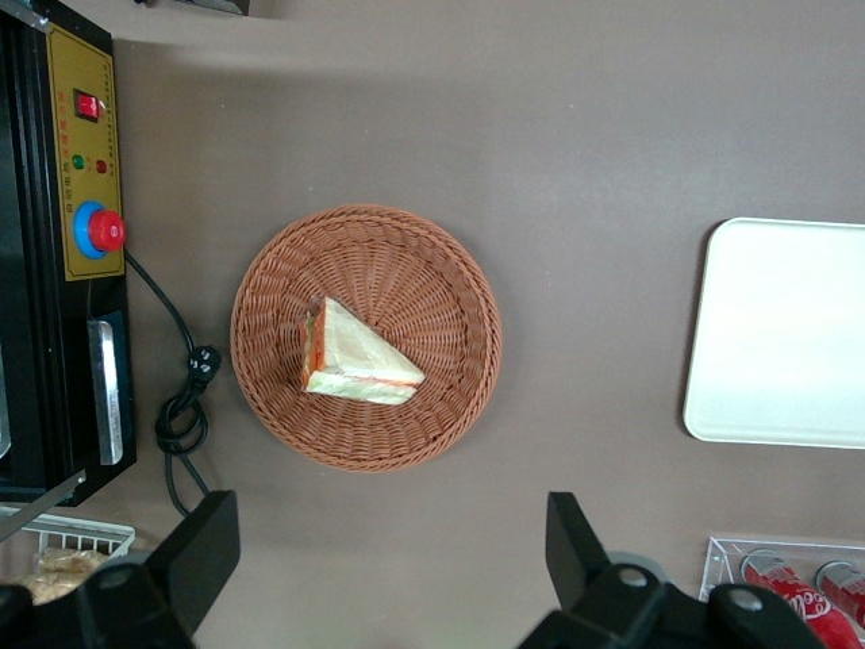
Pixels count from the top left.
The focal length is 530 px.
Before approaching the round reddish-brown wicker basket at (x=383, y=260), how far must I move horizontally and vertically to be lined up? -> The in-plane displacement between the gripper axis and the round reddish-brown wicker basket at (x=383, y=260) amounts to 44 millimetres to the left and 60 millimetres up.
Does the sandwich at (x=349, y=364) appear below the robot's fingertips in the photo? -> No.
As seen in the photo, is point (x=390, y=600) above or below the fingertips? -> Point (x=390, y=600) appears below the fingertips in the photo.
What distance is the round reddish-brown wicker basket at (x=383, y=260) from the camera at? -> Seen from the camera, the round reddish-brown wicker basket at (x=383, y=260) lies at a depth of 584 millimetres.
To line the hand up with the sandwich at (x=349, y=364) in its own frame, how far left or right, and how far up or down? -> The alignment correction needed for the sandwich at (x=349, y=364) in the tool frame is 69 millimetres to the left and 36 millimetres down.
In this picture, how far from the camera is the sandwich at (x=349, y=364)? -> The camera sees the sandwich at (x=349, y=364) at a depth of 506 millimetres.
